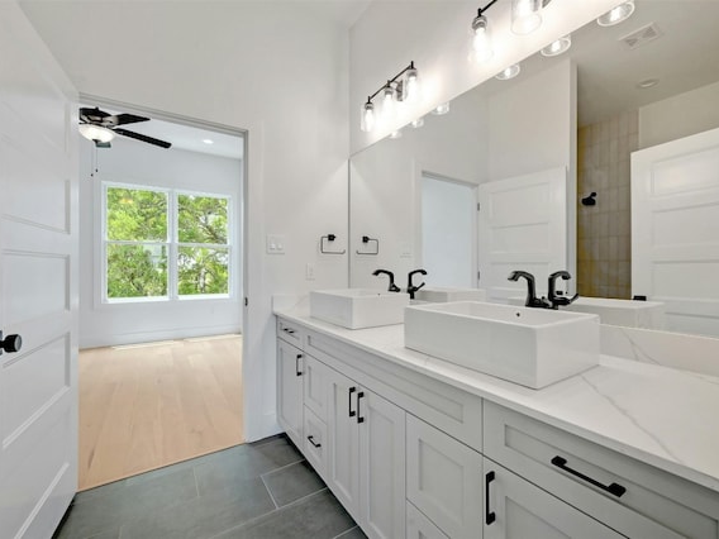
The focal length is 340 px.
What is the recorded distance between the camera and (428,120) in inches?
73.1

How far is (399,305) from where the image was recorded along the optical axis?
1.74 m

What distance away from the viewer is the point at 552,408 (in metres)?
0.70

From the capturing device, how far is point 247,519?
4.98 ft

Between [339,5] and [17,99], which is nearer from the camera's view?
[17,99]

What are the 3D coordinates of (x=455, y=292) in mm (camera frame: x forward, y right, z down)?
(1685, 491, 119)

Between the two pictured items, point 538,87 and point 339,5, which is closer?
point 538,87

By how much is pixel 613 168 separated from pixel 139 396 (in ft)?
11.9

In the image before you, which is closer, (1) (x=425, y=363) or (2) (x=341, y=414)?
(1) (x=425, y=363)

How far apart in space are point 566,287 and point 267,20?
242 centimetres

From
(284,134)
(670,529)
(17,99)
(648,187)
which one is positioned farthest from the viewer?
(284,134)

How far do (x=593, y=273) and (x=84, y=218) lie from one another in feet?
18.2

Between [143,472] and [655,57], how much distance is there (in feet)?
9.45

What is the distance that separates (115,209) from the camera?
481 cm

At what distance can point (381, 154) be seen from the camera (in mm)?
2210

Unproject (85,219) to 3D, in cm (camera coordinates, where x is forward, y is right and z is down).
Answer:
(450, -350, -64)

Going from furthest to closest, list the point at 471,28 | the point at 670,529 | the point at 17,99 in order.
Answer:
1. the point at 471,28
2. the point at 17,99
3. the point at 670,529

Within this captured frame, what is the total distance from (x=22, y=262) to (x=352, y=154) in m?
1.89

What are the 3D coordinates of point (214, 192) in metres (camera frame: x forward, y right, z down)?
(5.46, -2.28, -1.22)

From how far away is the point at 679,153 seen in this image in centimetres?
92

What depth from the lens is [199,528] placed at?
4.86 ft

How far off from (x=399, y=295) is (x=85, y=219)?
4681 millimetres

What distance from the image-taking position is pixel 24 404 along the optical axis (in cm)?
122
